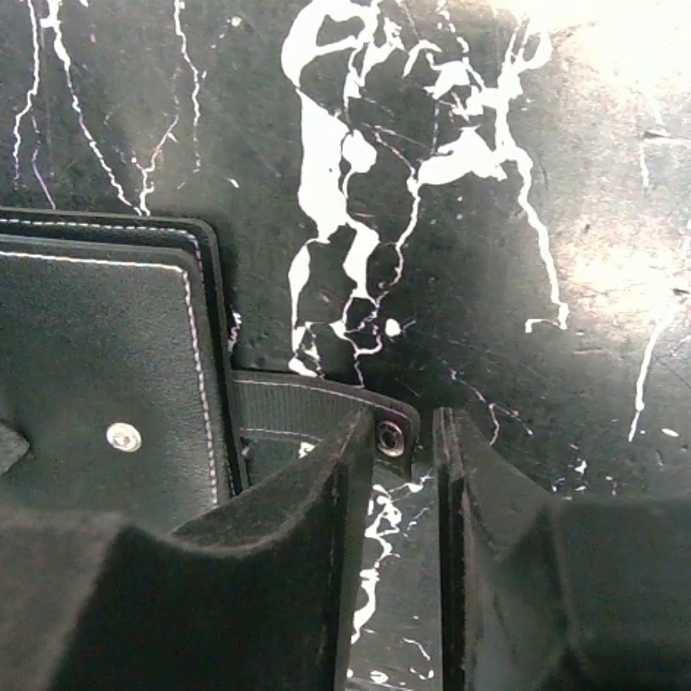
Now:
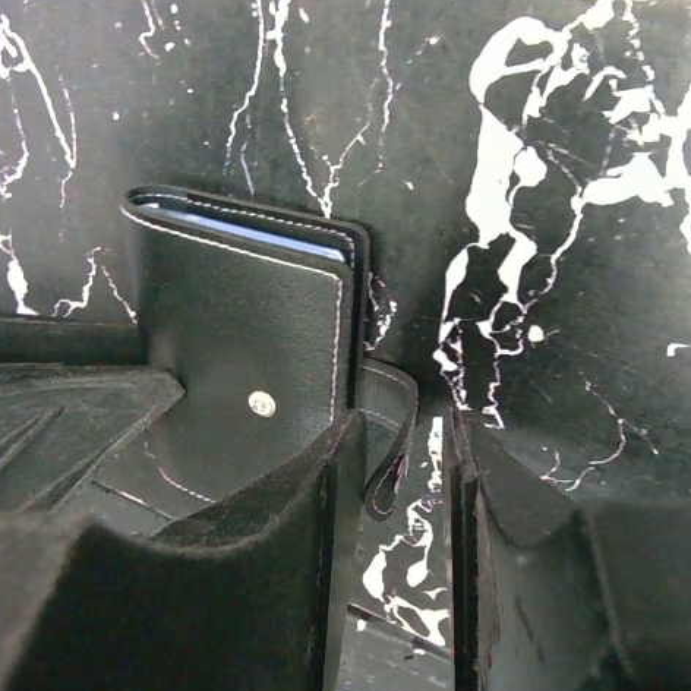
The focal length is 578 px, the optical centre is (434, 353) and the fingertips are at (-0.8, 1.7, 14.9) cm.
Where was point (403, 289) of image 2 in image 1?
[245, 297]
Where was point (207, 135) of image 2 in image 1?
out of view
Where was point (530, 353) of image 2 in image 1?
[390, 349]
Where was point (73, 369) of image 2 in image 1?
out of view
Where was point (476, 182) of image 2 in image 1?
[305, 173]
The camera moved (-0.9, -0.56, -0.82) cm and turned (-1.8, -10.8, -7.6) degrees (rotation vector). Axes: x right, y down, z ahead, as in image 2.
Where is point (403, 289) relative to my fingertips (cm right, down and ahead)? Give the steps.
Same point in image 1: (245, 297)
Lens distortion: small
Corrected for the turn = (245, 297) rotated by (1.8, 10.8, 7.6) degrees = (369, 265)
Shift in x = 369 - 403 = -34 px
Pixels from centre = 369 - 434 = -65 px
Depth = (focal length * move right - pixels from centre * move ahead) / shift = (578 * (-0.9) - (-65) * (-0.82)) / (-34) = (-520.2 - 53.3) / (-34) = -573.5 / (-34) = 16.9 cm
Right of the camera = (x - centre x) * depth / focal length = (403 - 434) * 16.9 / 578 = -0.9 cm
Down from the camera = (y - centre y) * depth / focal length = (289 - 353) * 16.9 / 578 = -1.9 cm
Offset = (right, down, depth) - fingertips = (-0.9, -1.9, 16.9) - (-0.8, 1.7, 14.9) = (-0.1, -3.6, 2.0) cm
Between the fingers? no
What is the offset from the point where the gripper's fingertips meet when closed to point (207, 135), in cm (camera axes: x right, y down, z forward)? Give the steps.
Same point in image 1: out of view, so can't triangulate
Depth ~ 15.9 cm
Right of the camera = (x - centre x) * depth / focal length = (207 - 434) * 15.9 / 578 = -6.2 cm
Down from the camera = (y - centre y) * depth / focal length = (135 - 353) * 15.9 / 578 = -6.0 cm
Offset = (right, down, depth) - fingertips = (-6.2, -6.0, 15.9) - (-0.8, 1.7, 14.9) = (-5.4, -7.7, 1.0) cm
Between the fingers? no
